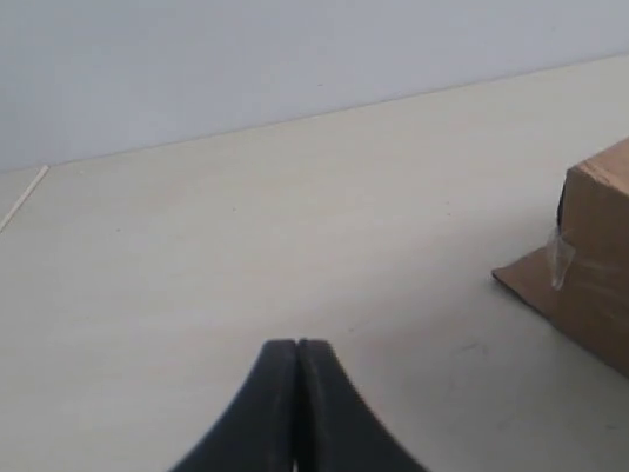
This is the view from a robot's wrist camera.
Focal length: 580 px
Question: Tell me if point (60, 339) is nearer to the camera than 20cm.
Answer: No

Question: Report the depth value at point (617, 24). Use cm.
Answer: Approximately 62.5cm.

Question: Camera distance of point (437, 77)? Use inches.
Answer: It's roughly 25.9in from the lens.

